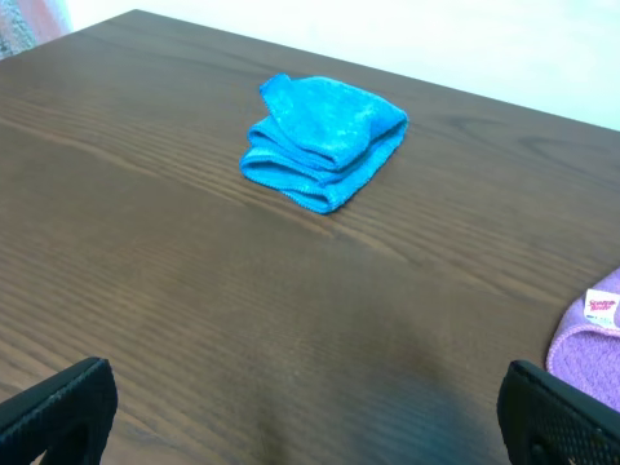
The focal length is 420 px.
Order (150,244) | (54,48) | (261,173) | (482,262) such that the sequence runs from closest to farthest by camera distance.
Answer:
(150,244), (482,262), (261,173), (54,48)

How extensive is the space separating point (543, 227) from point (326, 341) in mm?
235

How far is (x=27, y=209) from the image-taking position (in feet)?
1.057

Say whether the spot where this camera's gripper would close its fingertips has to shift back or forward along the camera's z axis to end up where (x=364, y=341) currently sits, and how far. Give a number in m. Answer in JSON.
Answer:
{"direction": "forward", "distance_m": 0.174}

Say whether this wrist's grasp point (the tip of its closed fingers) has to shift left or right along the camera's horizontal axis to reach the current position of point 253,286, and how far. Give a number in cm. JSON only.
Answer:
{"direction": "left", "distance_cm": 3.7}

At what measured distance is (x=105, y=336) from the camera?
0.252m

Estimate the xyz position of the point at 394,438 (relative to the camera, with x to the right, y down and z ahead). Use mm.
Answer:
(46, 112, 227)

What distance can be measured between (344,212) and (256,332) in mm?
140

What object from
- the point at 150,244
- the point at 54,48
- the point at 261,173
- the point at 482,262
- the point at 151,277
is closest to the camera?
the point at 151,277

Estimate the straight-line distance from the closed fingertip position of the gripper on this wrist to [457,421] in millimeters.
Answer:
182

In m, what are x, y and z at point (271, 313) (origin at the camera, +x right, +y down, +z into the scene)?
(-0.025, 0.053, 0.277)

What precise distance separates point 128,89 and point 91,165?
0.152m

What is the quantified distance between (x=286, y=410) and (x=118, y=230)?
7.38 inches

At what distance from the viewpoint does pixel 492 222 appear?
0.371m

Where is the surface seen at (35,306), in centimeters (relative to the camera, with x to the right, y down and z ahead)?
(-17.4, 4.7, 26.1)

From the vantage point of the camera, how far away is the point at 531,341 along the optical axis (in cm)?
28.3

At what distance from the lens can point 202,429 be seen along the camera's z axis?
0.720 ft

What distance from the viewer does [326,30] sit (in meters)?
0.590

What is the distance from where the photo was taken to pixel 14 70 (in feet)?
1.608

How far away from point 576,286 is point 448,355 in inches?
5.34

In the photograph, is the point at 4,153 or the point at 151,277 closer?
the point at 151,277

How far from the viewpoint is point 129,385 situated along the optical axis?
0.760 feet

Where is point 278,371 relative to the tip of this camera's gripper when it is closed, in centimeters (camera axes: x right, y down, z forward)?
(-1.6, 4.8, 15.2)

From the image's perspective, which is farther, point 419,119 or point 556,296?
point 419,119

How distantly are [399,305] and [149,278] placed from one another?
0.574 ft

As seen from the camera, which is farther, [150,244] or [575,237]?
[575,237]

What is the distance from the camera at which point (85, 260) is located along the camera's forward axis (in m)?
0.293
